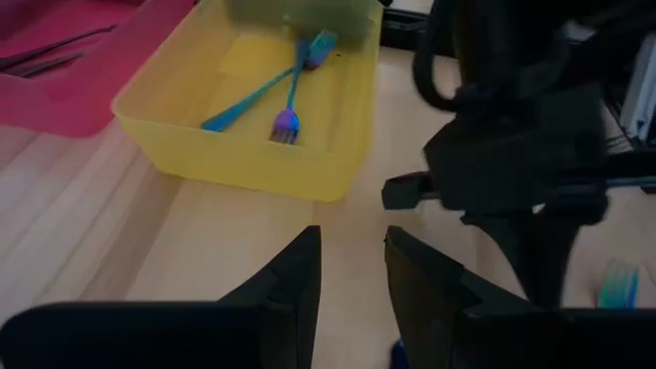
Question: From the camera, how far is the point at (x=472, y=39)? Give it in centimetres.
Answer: I'd estimate 17.1 centimetres.

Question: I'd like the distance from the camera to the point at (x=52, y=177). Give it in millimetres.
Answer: The depth is 269 millimetres.

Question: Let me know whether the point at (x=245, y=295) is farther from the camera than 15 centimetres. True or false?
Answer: false

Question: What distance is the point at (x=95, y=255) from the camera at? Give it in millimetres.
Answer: The depth is 233 millimetres.

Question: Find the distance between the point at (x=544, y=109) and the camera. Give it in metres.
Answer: 0.138 metres, roughly.

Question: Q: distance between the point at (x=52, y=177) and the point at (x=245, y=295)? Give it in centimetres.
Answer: Roughly 29.8 centimetres in a straight line.

